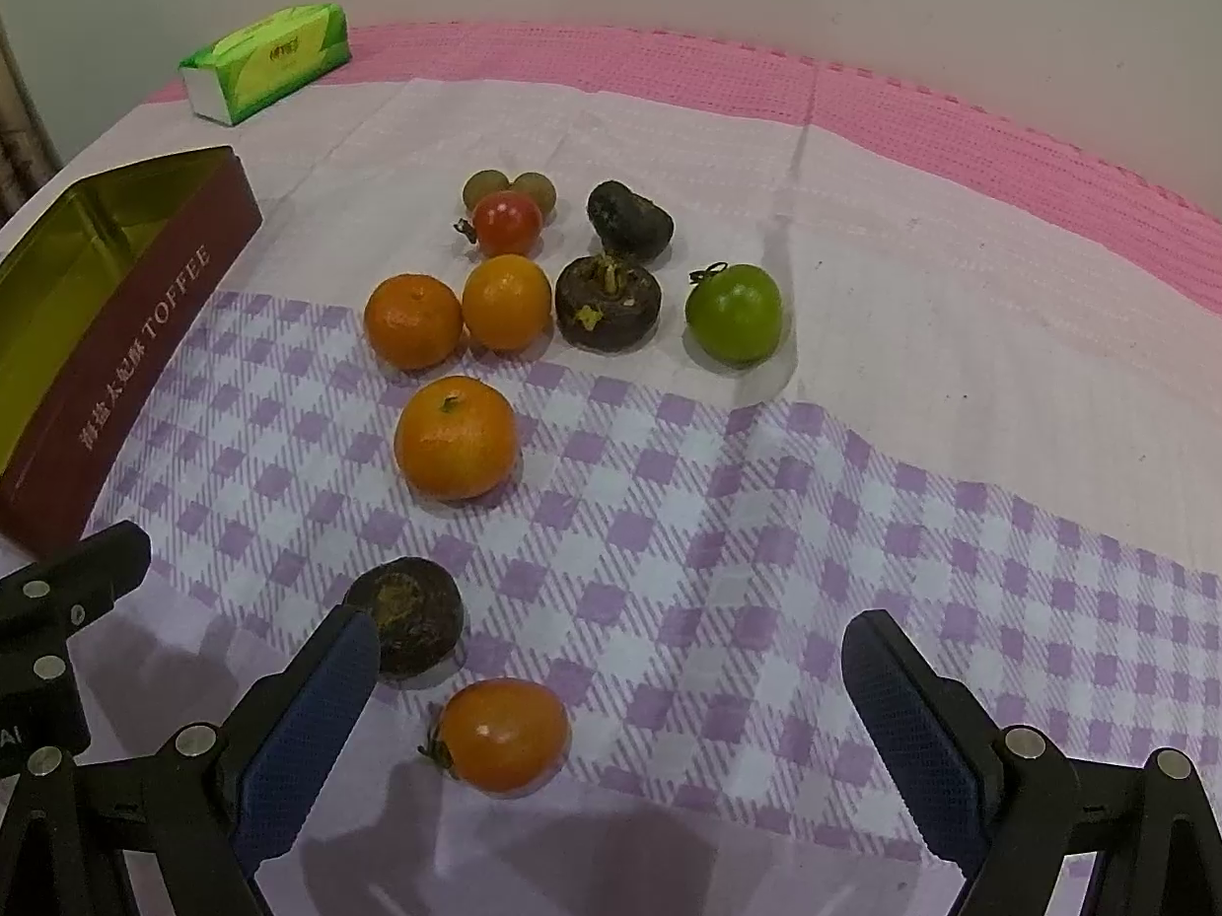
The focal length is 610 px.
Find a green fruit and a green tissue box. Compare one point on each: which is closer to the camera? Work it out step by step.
Green fruit: at (734, 302), depth ≈ 21.4 cm
Green tissue box: at (262, 62), depth ≈ 36.6 cm
Depths: 21.4 < 36.6
Closer to the camera: green fruit
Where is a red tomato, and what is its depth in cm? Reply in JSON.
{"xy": [504, 222], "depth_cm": 25.1}
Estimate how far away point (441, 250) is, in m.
0.271
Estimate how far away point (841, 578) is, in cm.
18.0
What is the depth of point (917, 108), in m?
0.377
